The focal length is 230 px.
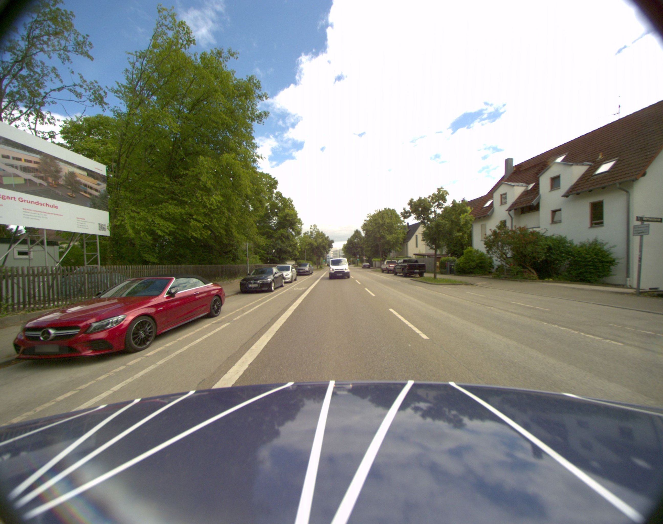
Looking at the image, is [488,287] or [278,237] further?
[278,237]

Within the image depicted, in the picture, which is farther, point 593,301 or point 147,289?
point 593,301

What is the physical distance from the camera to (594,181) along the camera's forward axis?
1464 centimetres

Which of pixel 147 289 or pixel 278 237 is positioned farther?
pixel 278 237

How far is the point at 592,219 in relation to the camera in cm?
1489

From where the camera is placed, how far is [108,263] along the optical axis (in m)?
14.3

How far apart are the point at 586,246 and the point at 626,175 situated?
4.11 m

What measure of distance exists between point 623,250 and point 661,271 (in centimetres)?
243

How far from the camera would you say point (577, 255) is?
45.8ft

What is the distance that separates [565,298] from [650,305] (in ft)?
6.91

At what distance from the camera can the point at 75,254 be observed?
43.7ft

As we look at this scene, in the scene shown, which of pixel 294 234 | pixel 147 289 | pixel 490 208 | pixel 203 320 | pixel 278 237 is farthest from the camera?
pixel 294 234

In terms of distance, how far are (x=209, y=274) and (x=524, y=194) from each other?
84.7 ft

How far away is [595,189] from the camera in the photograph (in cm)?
1401

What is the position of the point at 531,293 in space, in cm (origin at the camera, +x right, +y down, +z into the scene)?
(956, 141, 1119)

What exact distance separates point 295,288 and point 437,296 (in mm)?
9173

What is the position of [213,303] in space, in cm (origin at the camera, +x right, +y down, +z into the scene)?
(-365, 118, 712)

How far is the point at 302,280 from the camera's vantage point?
23.1 metres

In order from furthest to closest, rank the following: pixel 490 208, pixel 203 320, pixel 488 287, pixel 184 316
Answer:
pixel 490 208
pixel 488 287
pixel 203 320
pixel 184 316

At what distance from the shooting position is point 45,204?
307 inches

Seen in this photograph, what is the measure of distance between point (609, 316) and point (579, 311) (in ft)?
2.16

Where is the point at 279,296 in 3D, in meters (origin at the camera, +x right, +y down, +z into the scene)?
(-2.82, 1.69, 12.47)

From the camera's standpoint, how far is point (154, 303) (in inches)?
201
